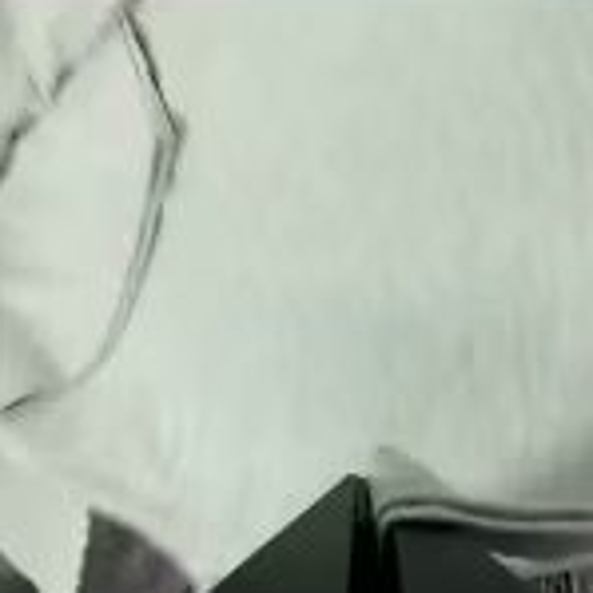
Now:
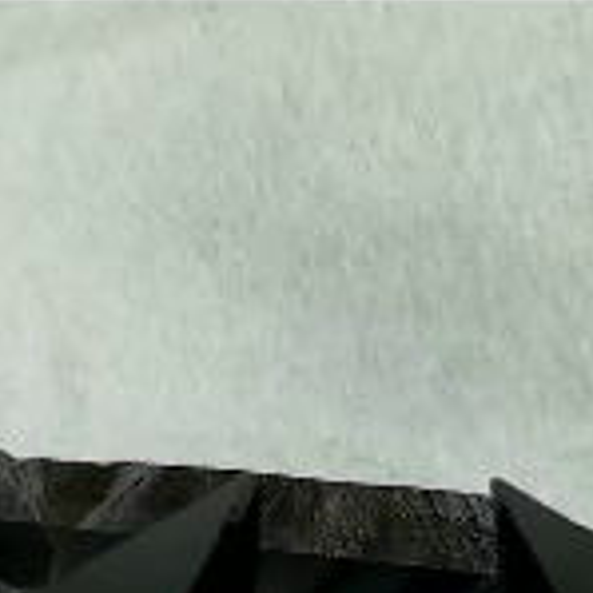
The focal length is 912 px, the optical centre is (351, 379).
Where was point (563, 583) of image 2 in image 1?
on the gripper
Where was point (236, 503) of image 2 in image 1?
on the gripper
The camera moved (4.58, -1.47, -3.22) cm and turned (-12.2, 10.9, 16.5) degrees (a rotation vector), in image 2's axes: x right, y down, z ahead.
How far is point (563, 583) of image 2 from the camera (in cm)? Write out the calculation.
Same point in image 1: it moves with the camera, so can't triangulate
Depth by eye ≈ 15.3 cm
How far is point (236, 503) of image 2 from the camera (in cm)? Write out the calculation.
Same point in image 1: it moves with the camera, so can't triangulate
Depth by eye ≈ 17.2 cm
